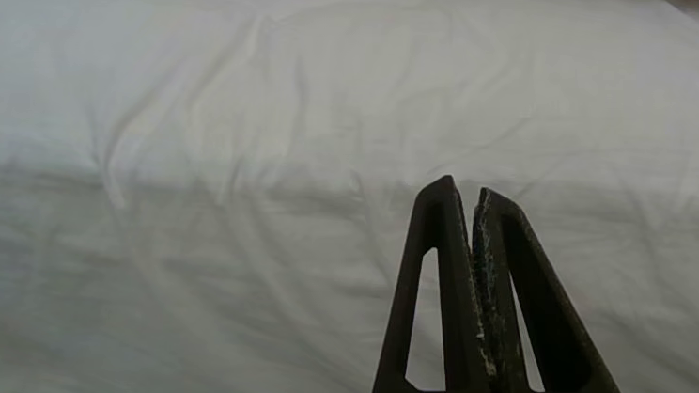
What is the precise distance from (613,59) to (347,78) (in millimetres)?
146

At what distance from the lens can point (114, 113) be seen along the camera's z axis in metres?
0.359

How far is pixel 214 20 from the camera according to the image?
1.328ft

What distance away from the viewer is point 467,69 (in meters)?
0.327

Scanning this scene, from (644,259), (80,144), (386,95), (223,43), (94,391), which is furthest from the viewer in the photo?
(94,391)

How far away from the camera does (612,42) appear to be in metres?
0.333

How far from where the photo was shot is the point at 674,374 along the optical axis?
30.8cm

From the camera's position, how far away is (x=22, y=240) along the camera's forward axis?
0.388 meters

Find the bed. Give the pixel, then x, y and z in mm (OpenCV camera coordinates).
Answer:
[294, 289], at (-30, 52, 345)

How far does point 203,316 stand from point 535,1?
0.284 m

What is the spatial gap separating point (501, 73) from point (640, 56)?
0.262 feet

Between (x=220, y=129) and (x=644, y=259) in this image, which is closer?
(x=644, y=259)

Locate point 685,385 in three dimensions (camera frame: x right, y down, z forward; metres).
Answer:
(0.185, 0.104, 0.311)

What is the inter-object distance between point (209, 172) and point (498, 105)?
155 mm

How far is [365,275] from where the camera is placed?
1.083 ft

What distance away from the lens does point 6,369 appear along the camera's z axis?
1.510 ft

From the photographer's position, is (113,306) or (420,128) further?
(113,306)

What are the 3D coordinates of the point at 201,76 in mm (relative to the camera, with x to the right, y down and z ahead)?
(-83, -68, 365)
